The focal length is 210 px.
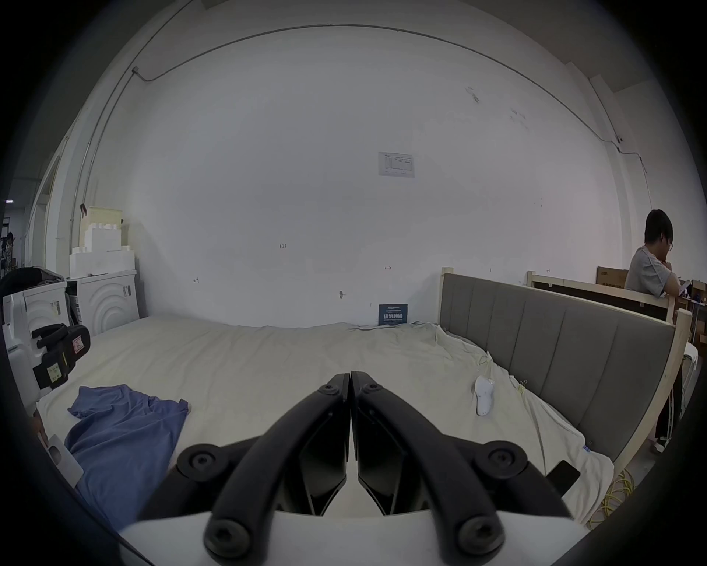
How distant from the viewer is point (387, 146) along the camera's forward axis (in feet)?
3.669

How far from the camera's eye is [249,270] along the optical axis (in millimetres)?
1170

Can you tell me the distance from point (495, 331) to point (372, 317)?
0.727m

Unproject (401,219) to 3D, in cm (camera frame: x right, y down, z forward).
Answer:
(28.5, -37.7, 118.3)

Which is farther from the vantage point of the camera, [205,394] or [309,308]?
[309,308]

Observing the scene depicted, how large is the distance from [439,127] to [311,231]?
1142mm

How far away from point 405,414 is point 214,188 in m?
1.546

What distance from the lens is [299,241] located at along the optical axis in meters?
1.168

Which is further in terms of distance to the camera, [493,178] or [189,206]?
[493,178]

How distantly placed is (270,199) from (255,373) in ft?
3.174

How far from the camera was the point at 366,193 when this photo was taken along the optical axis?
3.784 ft

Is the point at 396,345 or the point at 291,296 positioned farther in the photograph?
the point at 291,296

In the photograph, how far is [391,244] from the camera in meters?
1.199

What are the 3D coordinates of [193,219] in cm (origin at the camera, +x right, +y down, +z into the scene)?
(-108.1, -43.3, 110.4)

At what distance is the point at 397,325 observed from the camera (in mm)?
1169

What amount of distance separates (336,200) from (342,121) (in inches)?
22.05

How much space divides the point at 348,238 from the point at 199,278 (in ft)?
3.347

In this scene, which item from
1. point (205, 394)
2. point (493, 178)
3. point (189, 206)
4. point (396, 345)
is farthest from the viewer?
point (493, 178)

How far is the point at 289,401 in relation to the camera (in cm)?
50.1

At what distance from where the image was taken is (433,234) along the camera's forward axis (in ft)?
3.946

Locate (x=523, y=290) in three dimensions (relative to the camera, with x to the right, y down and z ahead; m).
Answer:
(0.537, 0.021, 0.521)

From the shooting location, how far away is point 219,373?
22.85 inches

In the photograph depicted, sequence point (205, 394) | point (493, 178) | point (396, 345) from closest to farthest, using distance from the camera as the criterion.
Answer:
point (205, 394) → point (396, 345) → point (493, 178)
